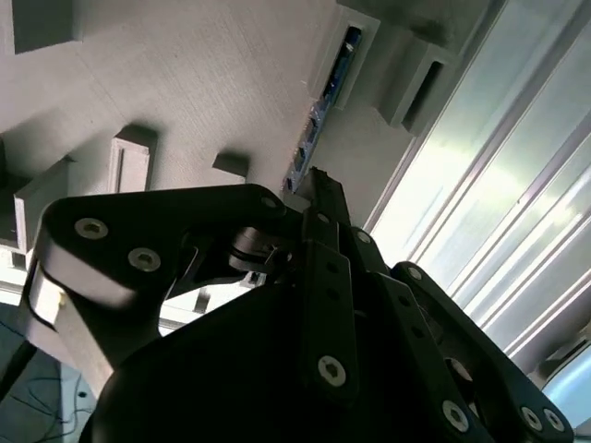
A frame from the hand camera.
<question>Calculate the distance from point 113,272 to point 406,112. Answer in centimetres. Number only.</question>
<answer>13.7</answer>
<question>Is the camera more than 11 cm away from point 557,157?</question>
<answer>yep</answer>
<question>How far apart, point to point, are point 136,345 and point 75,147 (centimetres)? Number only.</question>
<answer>15.1</answer>
